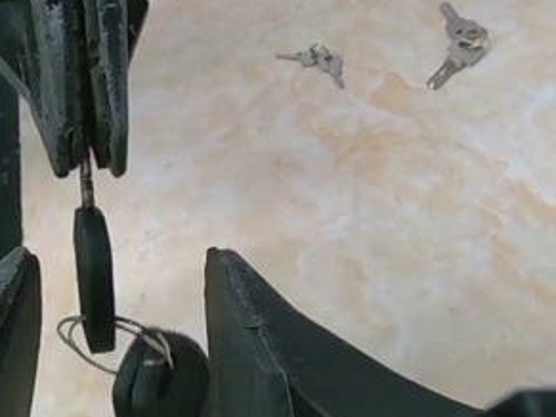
### Which sits in front relative to the camera, the spot at pixel (532, 352) or the spot at pixel (356, 33)? Reply in plain English.
Of the two, the spot at pixel (532, 352) and the spot at pixel (356, 33), the one nearest the camera is the spot at pixel (532, 352).

### I'm trying to figure out if the spot at pixel (398, 402) or the spot at pixel (300, 167) is closer to the camera. Which? Reply in plain English.
Of the spot at pixel (398, 402) and the spot at pixel (300, 167), the lower depth value goes to the spot at pixel (398, 402).

### Now find how far the spot at pixel (369, 196) is from the spot at pixel (532, 352). Reply in plain English.
Going straight from the spot at pixel (532, 352) to the spot at pixel (369, 196) covers 0.115 meters.

### How far is the spot at pixel (369, 196) from me, looking through this camera? Reply in plain English.
The spot at pixel (369, 196) has a depth from the camera of 0.414 meters.

